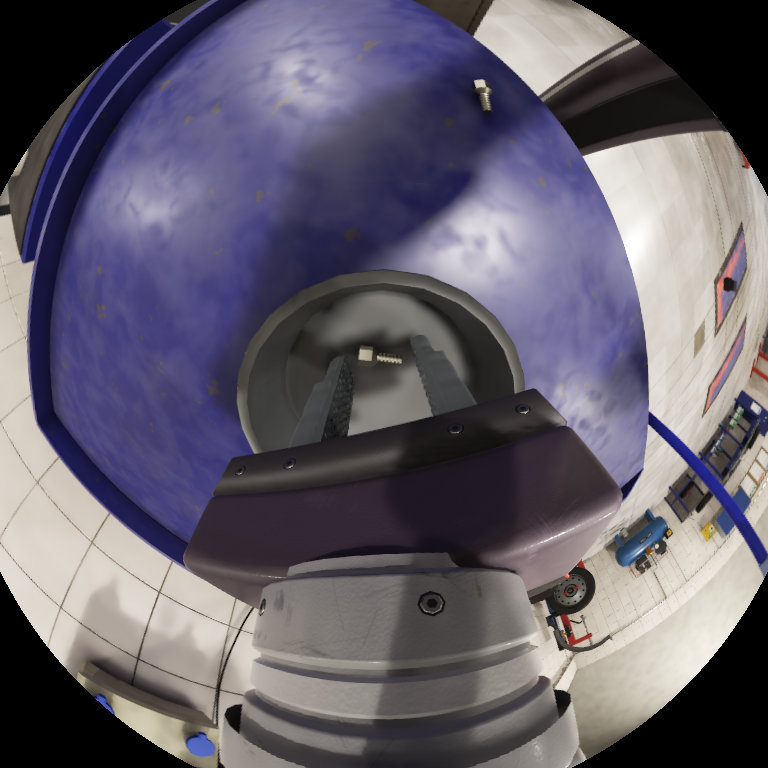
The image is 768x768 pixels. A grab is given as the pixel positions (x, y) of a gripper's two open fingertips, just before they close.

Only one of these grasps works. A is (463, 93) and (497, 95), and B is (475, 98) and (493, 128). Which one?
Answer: A

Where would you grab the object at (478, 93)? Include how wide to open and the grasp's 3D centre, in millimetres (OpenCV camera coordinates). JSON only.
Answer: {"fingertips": [[451, 83], [507, 113]], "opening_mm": 47, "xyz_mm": [71, -211, 93]}

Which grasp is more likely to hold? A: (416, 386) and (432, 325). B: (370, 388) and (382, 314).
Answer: B

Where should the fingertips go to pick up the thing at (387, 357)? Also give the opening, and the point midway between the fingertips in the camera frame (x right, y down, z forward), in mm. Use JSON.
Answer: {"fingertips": [[377, 374], [382, 331]], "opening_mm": 35, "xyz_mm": [-3, -22, 189]}

